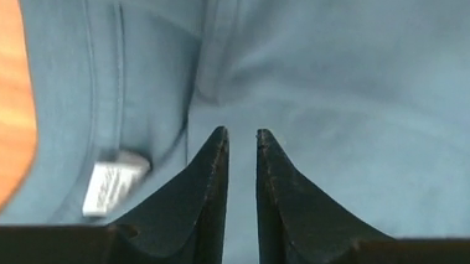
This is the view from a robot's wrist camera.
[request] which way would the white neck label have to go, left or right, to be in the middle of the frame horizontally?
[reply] right
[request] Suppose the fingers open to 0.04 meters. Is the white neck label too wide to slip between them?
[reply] no
